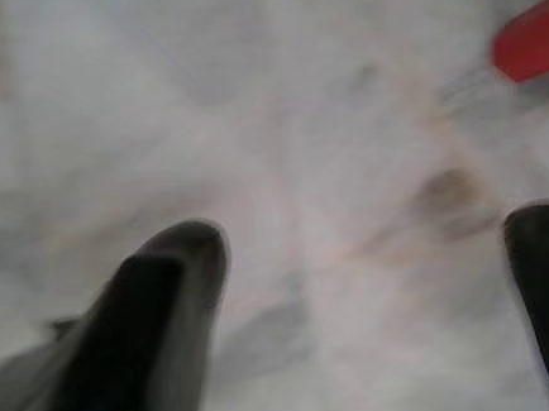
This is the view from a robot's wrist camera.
(1) How far into the scene is the surface at (405, 242), counting from the camera? Use metres.
Solution: The surface at (405, 242) sits about 0.678m away.
(2) Need to know how much deeper the surface at (334, 100) is than the surface at (165, 263). Use metres.
Solution: Looks like 0.588m.
(3) How far away does the surface at (381, 106) sit from the point where this was shot? Use metres.
Solution: Roughly 0.672m.
(4) Given the surface at (335, 253) and the surface at (161, 307), return the one farther from the camera.
Solution: The surface at (335, 253) is deeper.
(5) Roughly how far is the surface at (381, 106) from the surface at (405, 242) in the actual scene? Use metres.
Solution: ~0.181m
(6) Let me know the depth of the surface at (332, 315). Use metres.
Solution: Maybe 0.663m.
(7) Not the pixel distance, the real one: how far is the surface at (332, 315) from the surface at (161, 307)? Use metres.
Solution: Straight line: 0.623m.
